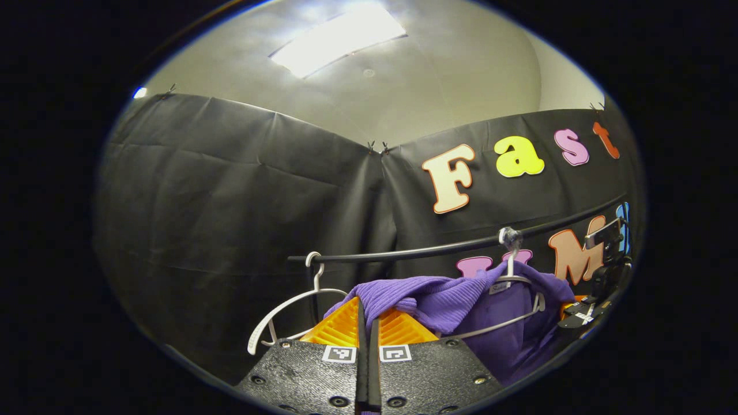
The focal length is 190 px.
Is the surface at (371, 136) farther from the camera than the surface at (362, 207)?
yep

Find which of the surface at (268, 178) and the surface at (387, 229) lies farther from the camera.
surface at (387, 229)

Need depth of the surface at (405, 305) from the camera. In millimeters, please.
108

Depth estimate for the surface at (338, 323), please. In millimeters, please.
91

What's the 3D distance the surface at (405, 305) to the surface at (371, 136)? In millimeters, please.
1281

